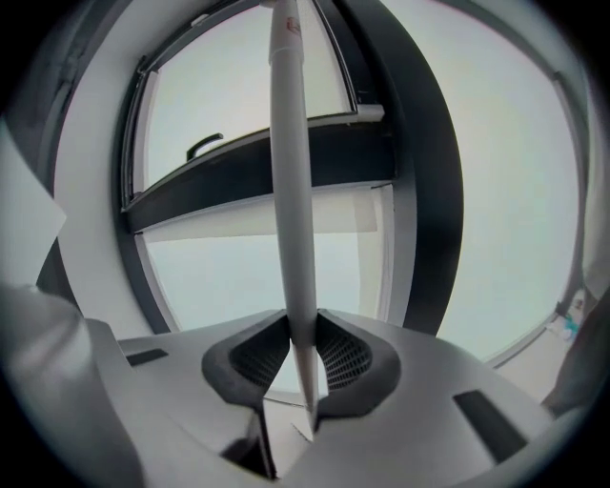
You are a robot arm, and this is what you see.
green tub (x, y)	not visible
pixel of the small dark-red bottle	not in frame
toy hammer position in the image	not in the image
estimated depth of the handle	8 centimetres
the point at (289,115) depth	7 centimetres
